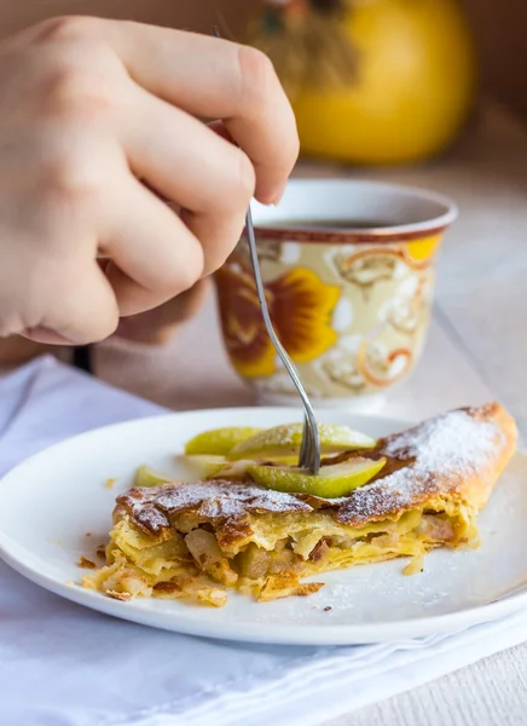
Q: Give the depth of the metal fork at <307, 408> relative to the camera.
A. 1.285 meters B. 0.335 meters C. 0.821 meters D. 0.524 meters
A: D
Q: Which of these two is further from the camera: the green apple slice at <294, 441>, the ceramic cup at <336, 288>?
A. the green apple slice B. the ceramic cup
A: B
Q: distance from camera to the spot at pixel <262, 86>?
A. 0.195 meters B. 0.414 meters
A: B
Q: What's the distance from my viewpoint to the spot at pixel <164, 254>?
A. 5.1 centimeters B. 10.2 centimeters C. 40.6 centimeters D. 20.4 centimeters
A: C
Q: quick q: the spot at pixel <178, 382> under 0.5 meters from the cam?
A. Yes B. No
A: B
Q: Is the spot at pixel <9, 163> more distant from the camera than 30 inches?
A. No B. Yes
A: A
